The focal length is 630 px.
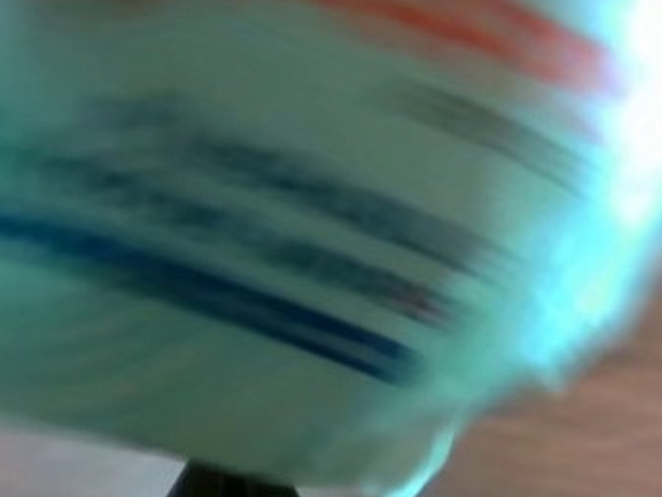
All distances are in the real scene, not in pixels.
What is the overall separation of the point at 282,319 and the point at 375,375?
0.02m

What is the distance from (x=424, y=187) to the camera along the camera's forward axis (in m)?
0.09

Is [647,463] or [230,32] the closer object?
[230,32]

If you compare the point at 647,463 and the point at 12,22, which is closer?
the point at 12,22

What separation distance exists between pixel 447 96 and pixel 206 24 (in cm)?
3.3

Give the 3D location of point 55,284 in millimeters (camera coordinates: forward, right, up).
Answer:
(86, -40, -5)

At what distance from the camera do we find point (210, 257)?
3.46 inches

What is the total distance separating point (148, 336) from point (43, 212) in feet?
0.08

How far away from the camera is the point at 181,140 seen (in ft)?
0.27

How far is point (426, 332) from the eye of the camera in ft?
0.32

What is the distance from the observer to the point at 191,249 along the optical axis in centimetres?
8.7

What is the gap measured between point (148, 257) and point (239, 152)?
0.02 m

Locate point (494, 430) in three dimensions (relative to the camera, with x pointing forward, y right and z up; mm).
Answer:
(101, 24, -28)

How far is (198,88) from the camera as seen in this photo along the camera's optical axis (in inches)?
3.21

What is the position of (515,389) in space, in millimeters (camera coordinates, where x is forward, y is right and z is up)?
(99, 27, -21)

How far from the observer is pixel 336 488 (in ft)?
0.34

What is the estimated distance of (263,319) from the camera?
0.09 m

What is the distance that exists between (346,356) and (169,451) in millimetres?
32

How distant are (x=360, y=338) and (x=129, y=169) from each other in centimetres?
4.1

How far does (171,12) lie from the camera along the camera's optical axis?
0.08 m
